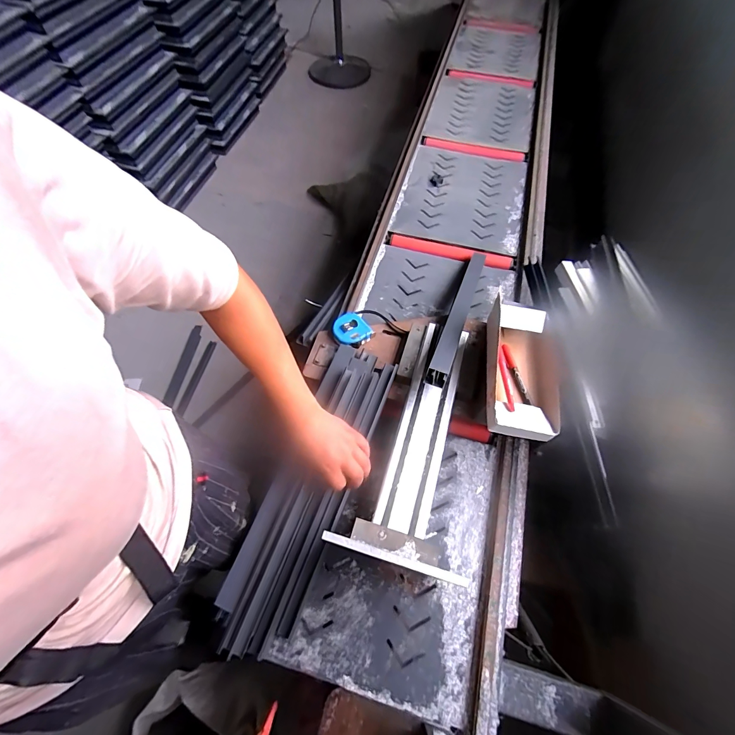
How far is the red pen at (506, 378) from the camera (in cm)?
58.1
